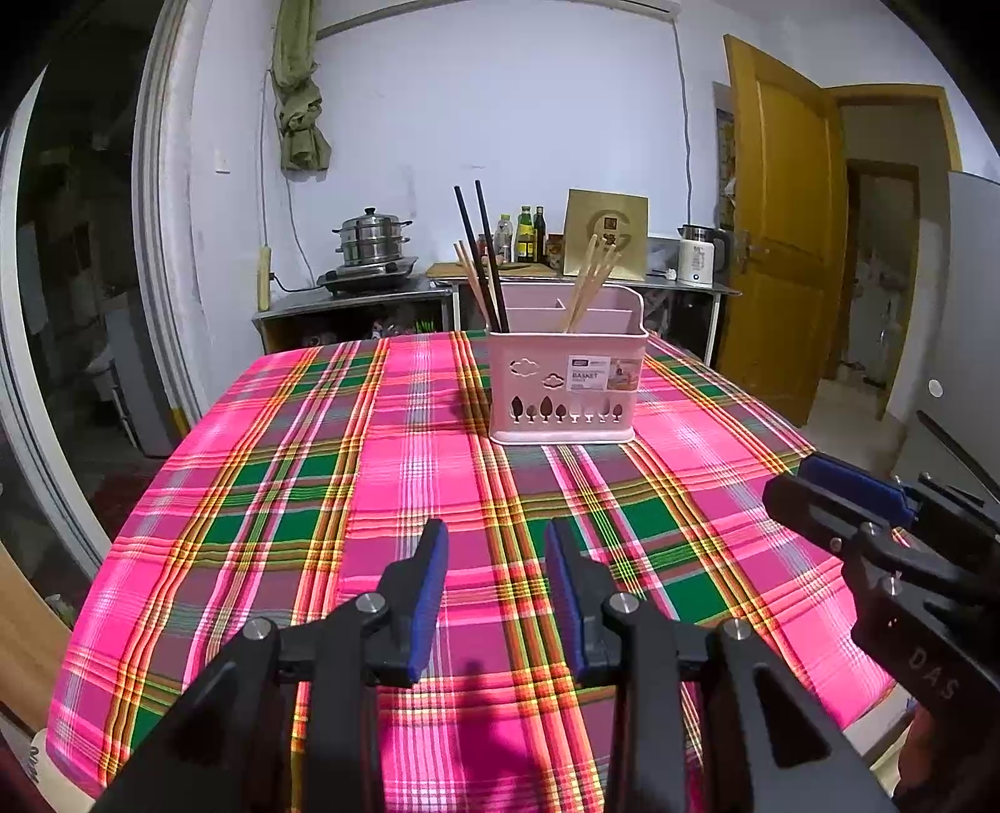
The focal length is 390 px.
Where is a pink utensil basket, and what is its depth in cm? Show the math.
Position in the image: (560, 388)
Opposite edges: (489, 363), (642, 363)
Apparent size = 642 − 489 = 153 px
Physical size ≈ 13.8 cm
Depth = focal length × physical size ÷ apparent size = 390 × 13.8 ÷ 153 = 35.2 cm
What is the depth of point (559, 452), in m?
0.353
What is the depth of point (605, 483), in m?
0.312
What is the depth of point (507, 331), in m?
0.322
